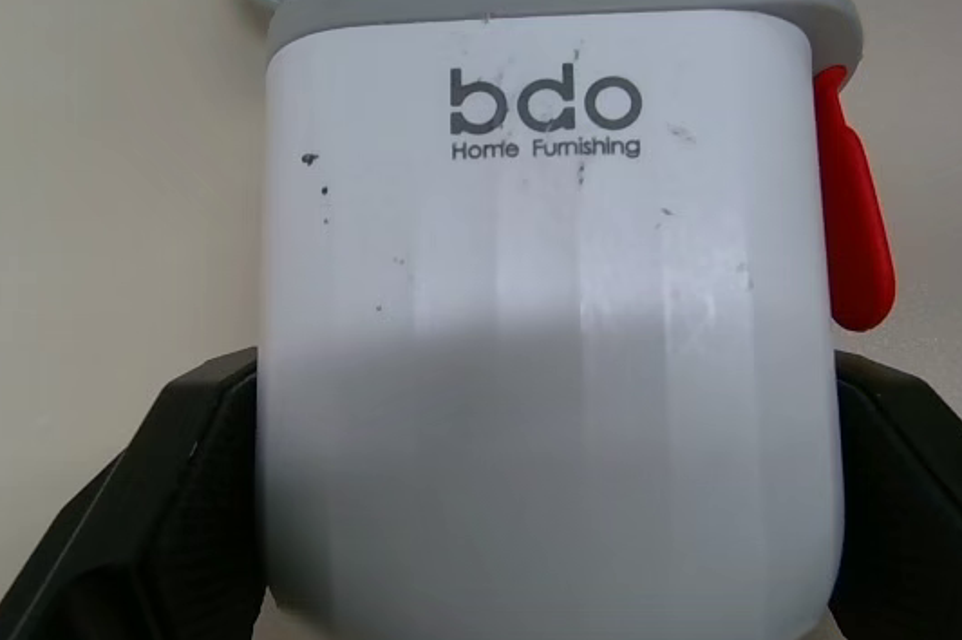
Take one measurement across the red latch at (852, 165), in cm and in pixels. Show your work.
True span ≈ 3.2 cm
Endpoints: (844, 70), (866, 329)
Apparent span = √((866 − 844)² + (329 − 70)²) = 260 px
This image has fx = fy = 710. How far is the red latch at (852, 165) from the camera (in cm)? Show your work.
Depth = focal length × true span ÷ apparent span = 710 × 3.2 ÷ 260 = 8.7 cm
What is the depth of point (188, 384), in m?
0.078
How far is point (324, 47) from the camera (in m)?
0.077
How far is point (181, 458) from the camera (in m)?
0.066
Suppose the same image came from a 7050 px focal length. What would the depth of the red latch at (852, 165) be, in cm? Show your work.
Depth = focal length × true span ÷ apparent span = 7050 × 3.2 ÷ 260 = 86.8 cm
